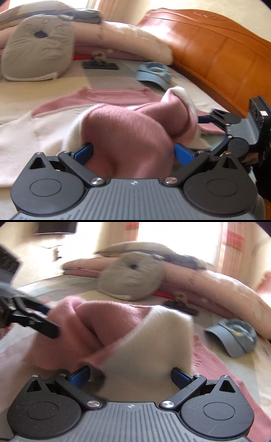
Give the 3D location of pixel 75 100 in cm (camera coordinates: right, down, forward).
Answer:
(-14.1, -3.4, 28.3)

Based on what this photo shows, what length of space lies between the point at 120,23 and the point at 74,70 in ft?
1.768

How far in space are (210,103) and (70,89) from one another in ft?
2.170

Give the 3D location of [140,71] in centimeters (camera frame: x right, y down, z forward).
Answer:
(2.6, -19.7, 55.9)

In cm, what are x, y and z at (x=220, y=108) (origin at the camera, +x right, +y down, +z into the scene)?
(48.6, -3.2, 59.4)

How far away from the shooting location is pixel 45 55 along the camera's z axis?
0.981ft

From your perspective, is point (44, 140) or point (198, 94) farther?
point (198, 94)

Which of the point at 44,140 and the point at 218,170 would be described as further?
the point at 44,140

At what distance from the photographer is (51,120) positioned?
0.692ft

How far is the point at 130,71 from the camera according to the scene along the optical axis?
56.9 cm

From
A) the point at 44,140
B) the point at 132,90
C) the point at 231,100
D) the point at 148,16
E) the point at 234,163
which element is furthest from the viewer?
the point at 148,16

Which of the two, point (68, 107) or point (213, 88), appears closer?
point (68, 107)

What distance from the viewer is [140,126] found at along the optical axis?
0.136 meters

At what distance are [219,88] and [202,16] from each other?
680mm

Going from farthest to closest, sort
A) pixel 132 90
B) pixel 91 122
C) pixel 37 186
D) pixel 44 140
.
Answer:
pixel 132 90
pixel 44 140
pixel 91 122
pixel 37 186

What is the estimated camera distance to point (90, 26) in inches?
19.48

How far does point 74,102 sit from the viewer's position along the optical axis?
0.276m

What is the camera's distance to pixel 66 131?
0.673ft

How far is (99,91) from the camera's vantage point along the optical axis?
0.338m

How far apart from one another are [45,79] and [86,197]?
40.2 cm

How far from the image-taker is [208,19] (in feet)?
2.263

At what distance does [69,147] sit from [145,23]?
1614mm

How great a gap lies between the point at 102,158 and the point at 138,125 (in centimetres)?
5.8
